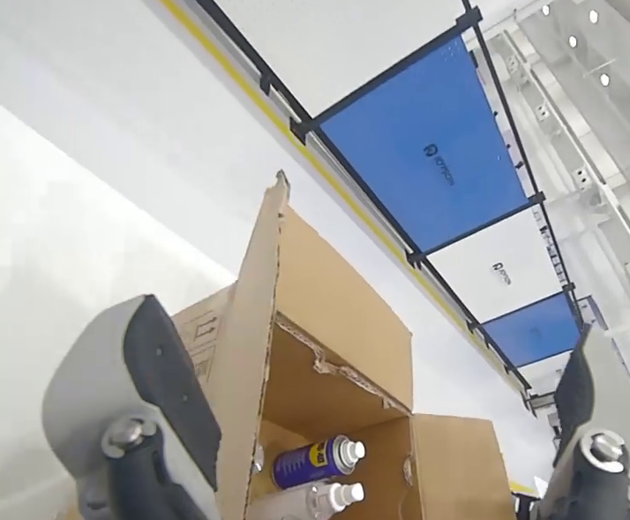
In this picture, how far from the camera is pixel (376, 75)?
About 2.41 metres.

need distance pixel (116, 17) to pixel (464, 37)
About 1.63 metres.

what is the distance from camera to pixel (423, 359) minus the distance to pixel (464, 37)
About 0.69 metres.

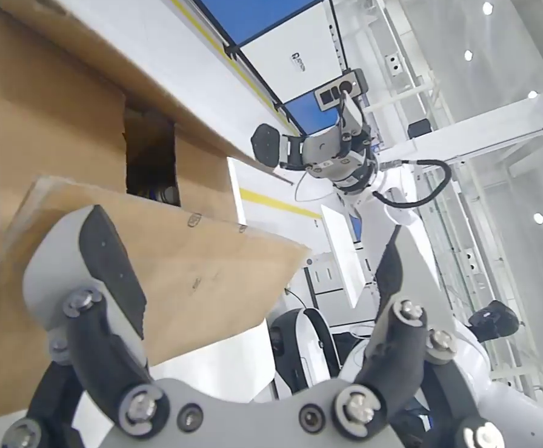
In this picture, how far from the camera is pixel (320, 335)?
About 2.11 metres.

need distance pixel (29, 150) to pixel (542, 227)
About 9.99 metres.

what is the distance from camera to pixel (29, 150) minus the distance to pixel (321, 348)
About -1.88 metres.

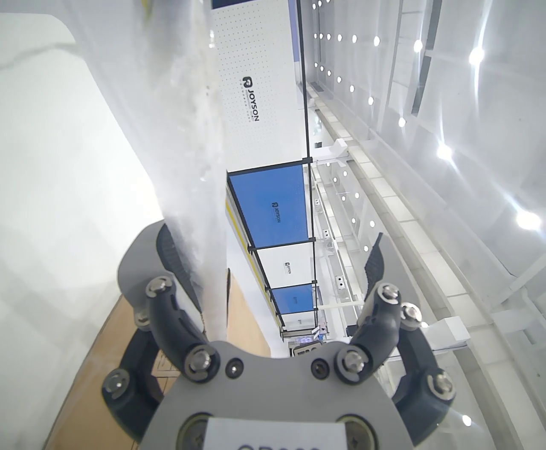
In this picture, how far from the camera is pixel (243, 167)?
About 2.50 metres.

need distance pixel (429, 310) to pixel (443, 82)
About 9.46 metres.

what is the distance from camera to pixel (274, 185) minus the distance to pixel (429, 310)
About -5.48 metres.

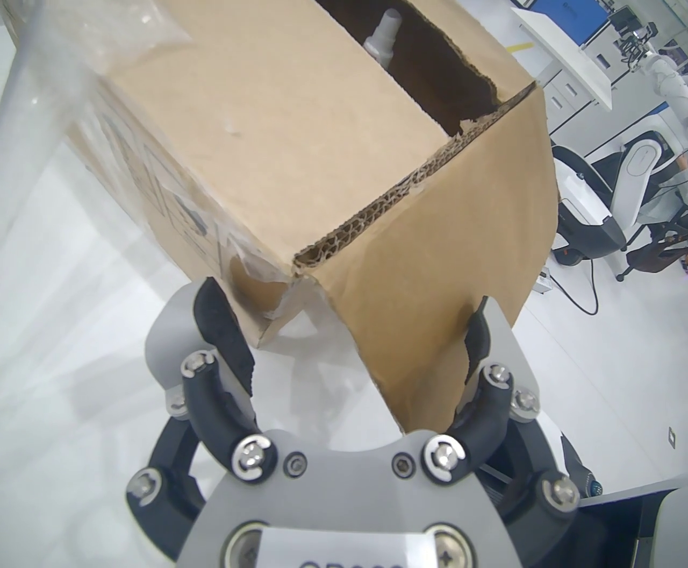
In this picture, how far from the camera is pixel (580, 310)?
About 1.53 metres.

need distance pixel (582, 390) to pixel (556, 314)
About 0.42 metres.

